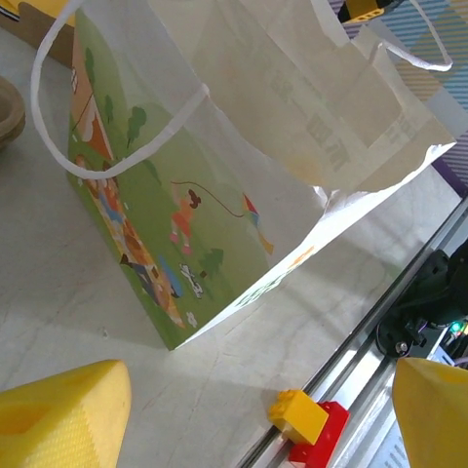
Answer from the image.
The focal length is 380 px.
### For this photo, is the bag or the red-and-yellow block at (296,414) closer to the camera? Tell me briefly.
The nearer one is the bag.

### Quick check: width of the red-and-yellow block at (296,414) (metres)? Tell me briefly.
Looks like 0.049 metres.

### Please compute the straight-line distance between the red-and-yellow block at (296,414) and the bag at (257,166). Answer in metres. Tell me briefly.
Just about 0.269 metres.

